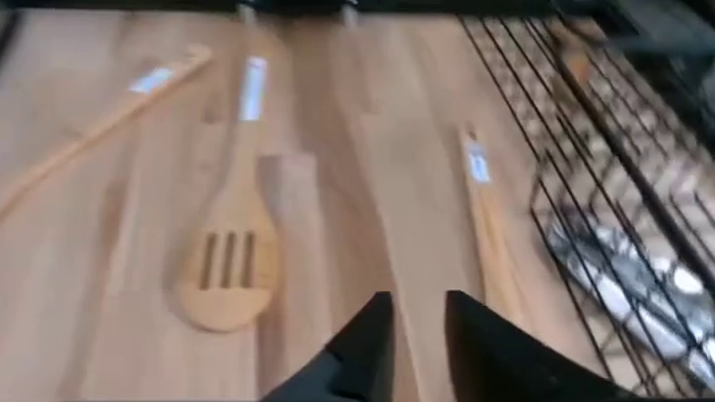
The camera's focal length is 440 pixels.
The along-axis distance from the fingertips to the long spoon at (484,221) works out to 207 millimetres.
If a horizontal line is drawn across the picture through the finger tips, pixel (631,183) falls above it.
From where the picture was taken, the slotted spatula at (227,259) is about 269 millimetres away.
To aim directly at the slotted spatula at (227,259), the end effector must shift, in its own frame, down.
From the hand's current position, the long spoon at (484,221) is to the right.
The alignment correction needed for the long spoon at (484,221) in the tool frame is 62 millimetres right and 49 millimetres down.
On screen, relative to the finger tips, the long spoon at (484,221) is higher.
